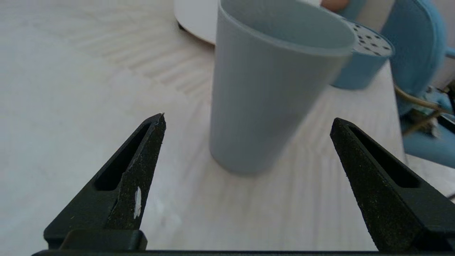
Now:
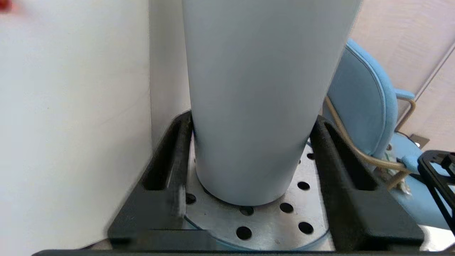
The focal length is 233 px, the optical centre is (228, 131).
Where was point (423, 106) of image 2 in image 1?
out of view
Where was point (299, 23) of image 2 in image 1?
out of view
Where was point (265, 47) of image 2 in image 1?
out of view
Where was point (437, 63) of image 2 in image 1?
out of view
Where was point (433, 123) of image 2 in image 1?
out of view
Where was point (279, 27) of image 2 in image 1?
out of view
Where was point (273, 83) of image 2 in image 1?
out of view
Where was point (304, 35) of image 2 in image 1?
out of view
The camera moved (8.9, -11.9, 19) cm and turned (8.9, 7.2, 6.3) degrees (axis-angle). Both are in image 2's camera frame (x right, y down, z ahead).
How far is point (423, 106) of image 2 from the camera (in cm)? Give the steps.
In image 1: out of view, so can't triangulate
Depth by eye ≈ 130.2 cm
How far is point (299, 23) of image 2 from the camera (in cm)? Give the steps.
In image 1: out of view, so can't triangulate
Depth by eye ≈ 6.7 cm
